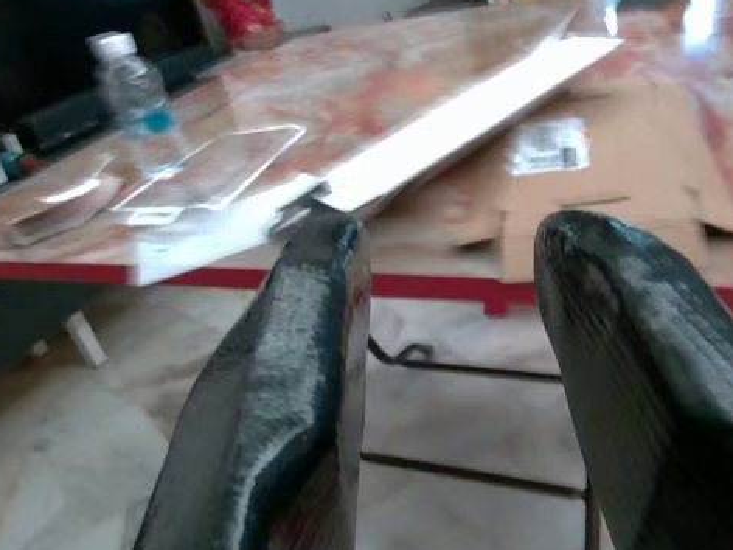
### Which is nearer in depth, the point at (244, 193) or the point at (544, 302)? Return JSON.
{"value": "point at (544, 302)"}

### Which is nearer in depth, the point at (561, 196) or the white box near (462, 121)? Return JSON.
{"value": "point at (561, 196)"}

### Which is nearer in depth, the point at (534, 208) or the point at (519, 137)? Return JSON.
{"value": "point at (534, 208)"}

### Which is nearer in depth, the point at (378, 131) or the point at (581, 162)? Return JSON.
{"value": "point at (581, 162)"}

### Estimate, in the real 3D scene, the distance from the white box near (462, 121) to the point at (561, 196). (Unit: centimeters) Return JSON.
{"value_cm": 11.7}

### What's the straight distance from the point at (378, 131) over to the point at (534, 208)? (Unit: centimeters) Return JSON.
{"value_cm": 24.7}

